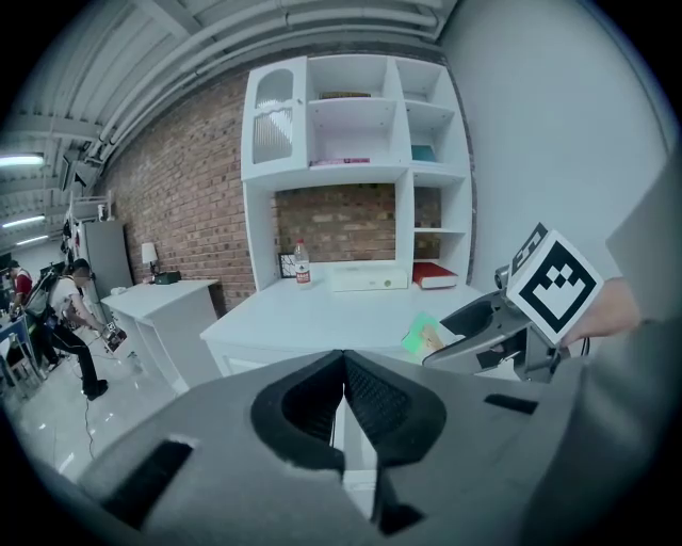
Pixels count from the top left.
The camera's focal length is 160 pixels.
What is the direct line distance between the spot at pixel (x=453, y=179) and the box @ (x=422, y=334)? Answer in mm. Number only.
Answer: 762
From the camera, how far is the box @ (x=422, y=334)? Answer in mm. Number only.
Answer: 178
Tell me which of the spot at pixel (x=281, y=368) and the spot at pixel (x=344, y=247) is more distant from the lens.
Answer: spot at pixel (x=344, y=247)
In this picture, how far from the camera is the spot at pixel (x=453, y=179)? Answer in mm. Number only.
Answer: 585
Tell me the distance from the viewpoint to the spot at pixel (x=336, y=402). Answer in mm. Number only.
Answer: 93
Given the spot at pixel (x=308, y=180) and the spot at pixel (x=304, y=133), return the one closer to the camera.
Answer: spot at pixel (x=304, y=133)
